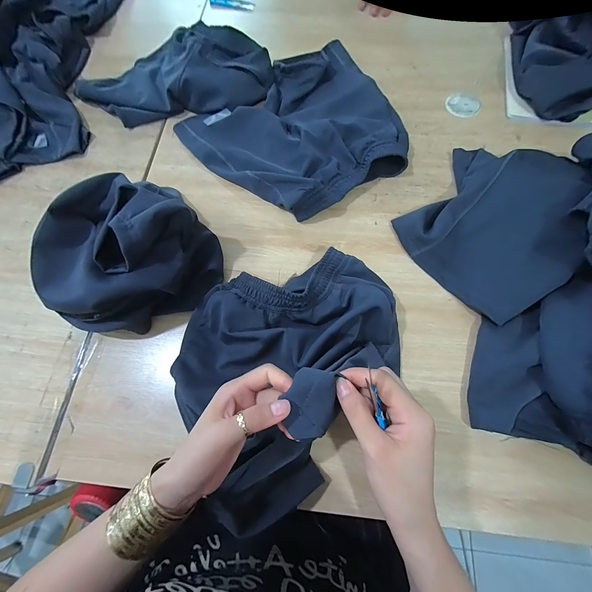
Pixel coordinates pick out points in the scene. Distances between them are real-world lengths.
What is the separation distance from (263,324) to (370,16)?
79.3 cm

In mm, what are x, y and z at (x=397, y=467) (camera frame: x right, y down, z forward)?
(72, 122, 190)

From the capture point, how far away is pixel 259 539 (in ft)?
1.00

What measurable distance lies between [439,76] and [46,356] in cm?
88.2

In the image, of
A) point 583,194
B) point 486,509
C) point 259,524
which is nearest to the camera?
point 259,524

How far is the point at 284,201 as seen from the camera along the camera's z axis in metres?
0.44

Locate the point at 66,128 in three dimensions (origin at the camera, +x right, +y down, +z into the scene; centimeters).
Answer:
(-45.0, -32.9, 52.4)

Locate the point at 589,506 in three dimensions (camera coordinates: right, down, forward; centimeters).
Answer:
(33.6, 24.1, 30.6)

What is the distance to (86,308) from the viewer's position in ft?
1.05

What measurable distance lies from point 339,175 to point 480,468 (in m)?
0.46

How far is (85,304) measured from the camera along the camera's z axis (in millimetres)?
317

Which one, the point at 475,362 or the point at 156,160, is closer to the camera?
the point at 475,362

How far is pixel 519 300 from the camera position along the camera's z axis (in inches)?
13.92

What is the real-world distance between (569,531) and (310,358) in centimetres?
34.8

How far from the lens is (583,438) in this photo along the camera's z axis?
12.10 inches

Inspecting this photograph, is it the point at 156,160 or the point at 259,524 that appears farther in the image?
the point at 156,160

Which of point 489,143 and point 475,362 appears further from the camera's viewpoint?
point 489,143

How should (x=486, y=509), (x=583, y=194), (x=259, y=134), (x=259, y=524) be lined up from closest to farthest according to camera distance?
(x=259, y=524)
(x=486, y=509)
(x=583, y=194)
(x=259, y=134)

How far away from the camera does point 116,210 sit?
0.32 meters

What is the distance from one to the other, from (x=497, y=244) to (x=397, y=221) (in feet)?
0.47

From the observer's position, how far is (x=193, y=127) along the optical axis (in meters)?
0.51

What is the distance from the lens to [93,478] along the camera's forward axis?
33.8 centimetres

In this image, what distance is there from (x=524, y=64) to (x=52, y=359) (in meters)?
0.95
